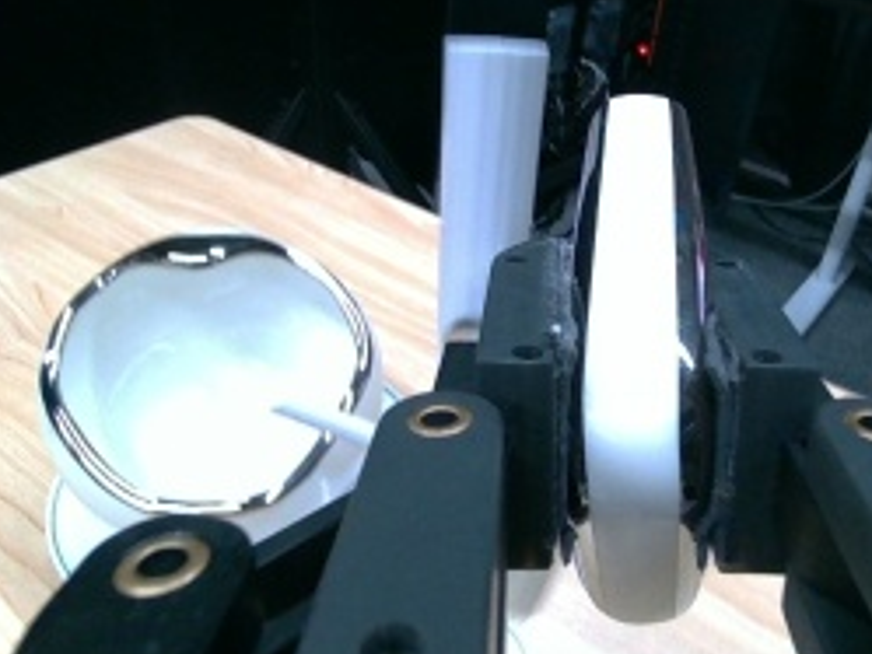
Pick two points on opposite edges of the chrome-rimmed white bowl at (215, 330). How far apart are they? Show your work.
True size ~ 12.6 cm
Opposite edges: (40, 386), (379, 386)
Size in pixels = 379 - 40 = 339 px
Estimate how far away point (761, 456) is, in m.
0.079
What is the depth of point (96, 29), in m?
1.011
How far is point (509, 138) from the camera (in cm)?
15.6
